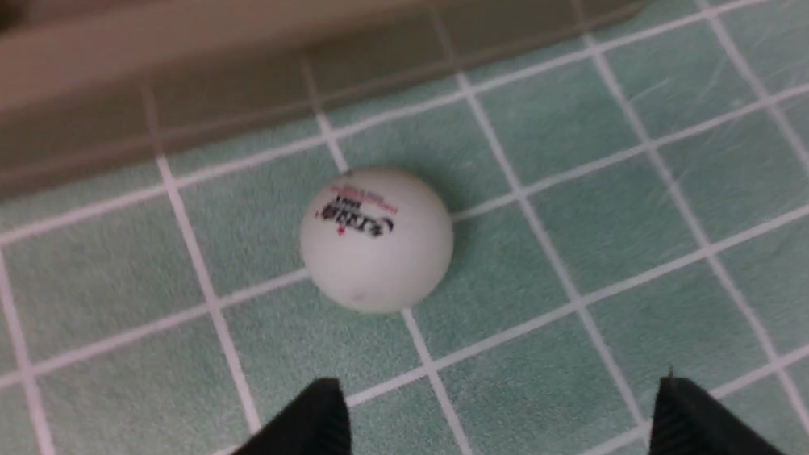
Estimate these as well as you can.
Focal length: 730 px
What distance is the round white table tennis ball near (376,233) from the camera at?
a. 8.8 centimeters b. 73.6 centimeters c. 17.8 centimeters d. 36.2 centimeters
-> c
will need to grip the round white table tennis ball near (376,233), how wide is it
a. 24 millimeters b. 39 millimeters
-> b
